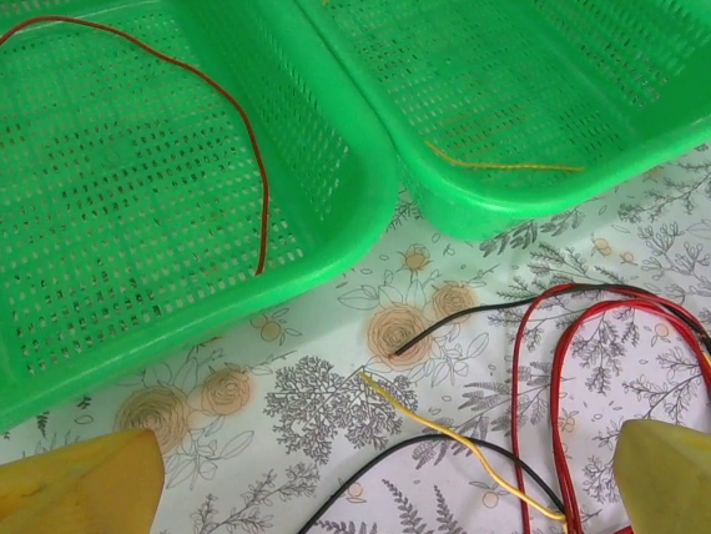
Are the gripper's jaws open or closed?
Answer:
Open
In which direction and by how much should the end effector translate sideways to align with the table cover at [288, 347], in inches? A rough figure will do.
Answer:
Left: 2 inches.
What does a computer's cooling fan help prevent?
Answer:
Overheating
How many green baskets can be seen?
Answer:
Two
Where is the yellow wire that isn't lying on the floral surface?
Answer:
It is in the green basket on the right.
